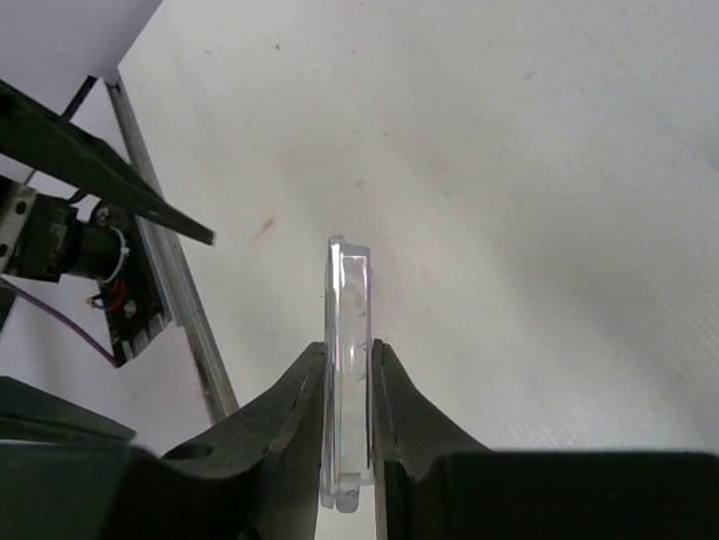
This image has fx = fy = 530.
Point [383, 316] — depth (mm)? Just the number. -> 390
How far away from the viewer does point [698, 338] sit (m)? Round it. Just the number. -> 0.27
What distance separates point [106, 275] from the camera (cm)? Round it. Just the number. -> 59
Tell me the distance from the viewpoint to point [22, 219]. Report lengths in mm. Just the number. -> 234
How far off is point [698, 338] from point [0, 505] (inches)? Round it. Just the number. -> 12
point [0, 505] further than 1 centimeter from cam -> Yes.
